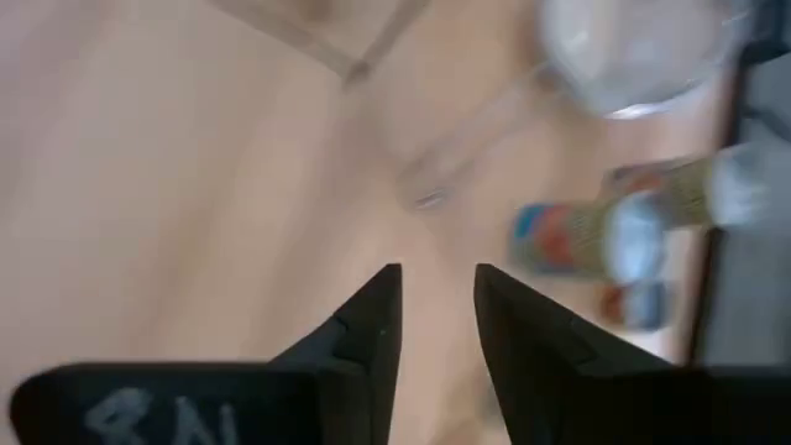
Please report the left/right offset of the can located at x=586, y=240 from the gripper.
Right: 5.1 in
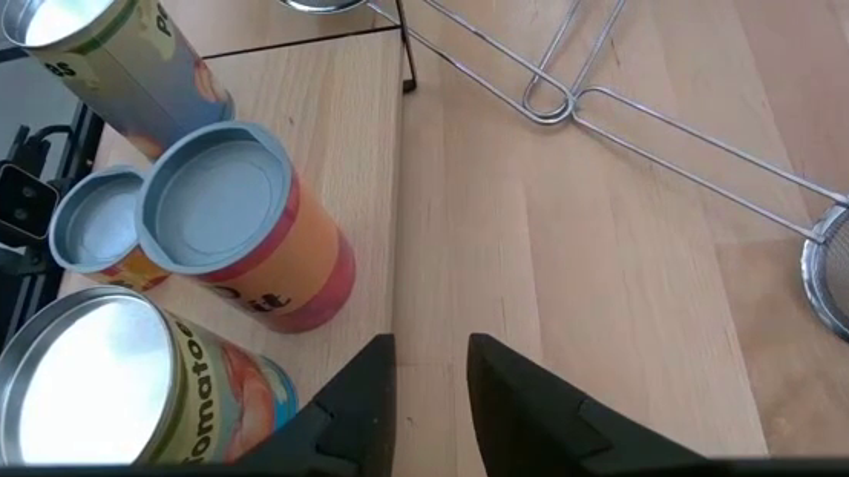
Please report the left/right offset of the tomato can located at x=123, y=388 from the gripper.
Left: 3.6 in
